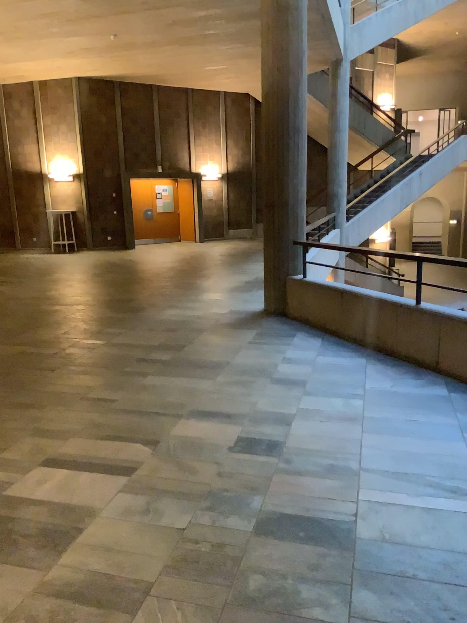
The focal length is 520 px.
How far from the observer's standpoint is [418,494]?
2578 millimetres

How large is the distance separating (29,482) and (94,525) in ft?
1.98

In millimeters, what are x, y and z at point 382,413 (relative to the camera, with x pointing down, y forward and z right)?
(743, 3529, 1019)

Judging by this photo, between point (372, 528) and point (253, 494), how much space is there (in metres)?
0.61

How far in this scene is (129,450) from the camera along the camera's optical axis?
3.13 meters

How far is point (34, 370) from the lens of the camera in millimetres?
4621

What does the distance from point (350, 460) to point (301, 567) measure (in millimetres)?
927

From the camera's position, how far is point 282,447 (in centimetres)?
311

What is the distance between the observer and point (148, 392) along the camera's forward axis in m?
4.07

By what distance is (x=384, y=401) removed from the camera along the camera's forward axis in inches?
147

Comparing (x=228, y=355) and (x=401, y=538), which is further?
(x=228, y=355)

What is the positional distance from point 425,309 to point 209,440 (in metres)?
2.27

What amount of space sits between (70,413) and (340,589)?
2.33 meters

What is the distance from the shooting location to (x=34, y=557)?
2.21m

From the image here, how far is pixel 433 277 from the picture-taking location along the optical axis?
15.0ft

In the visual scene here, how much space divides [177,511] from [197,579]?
48 centimetres

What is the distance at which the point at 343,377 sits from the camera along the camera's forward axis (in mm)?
4262

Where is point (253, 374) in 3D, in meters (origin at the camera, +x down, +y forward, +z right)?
(0.60, 4.41, 0.17)

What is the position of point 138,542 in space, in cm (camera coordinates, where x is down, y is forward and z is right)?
(105, 228, -41)
